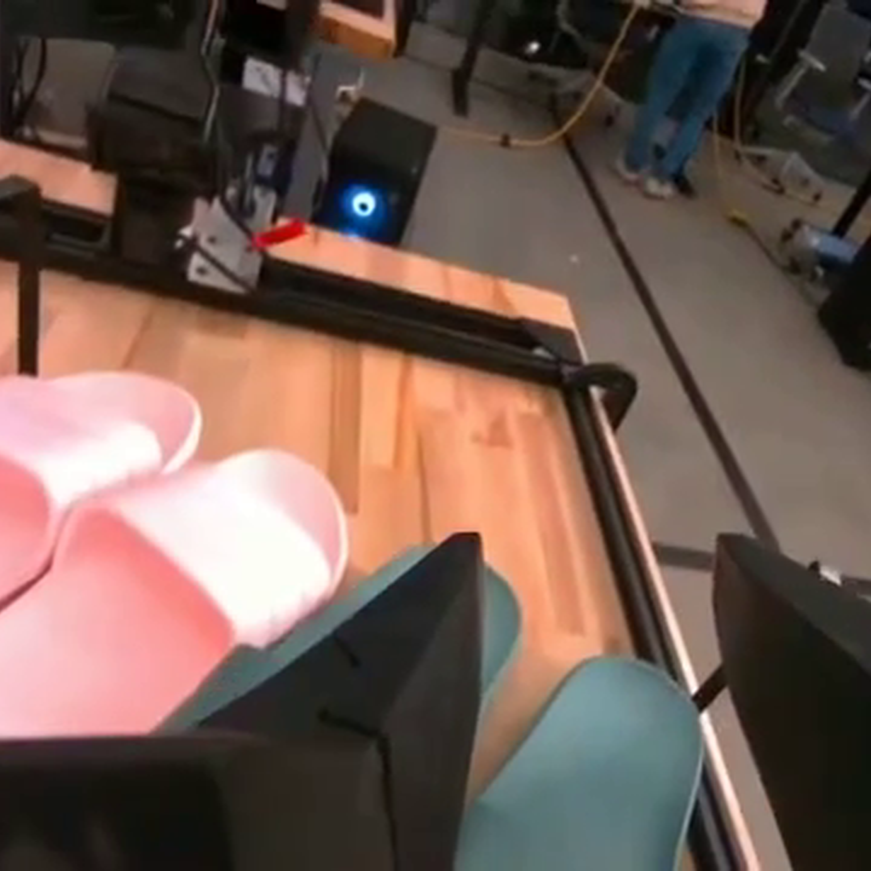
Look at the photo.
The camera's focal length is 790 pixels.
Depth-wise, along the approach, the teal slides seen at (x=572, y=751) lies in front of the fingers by 188 millimetres.
